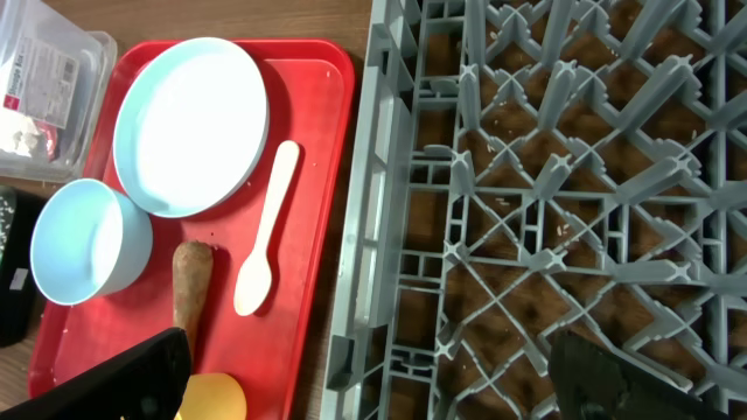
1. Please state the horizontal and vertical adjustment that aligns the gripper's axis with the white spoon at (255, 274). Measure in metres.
0.102 metres to the left, then 0.118 metres down
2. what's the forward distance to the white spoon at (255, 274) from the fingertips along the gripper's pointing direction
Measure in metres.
0.205 metres
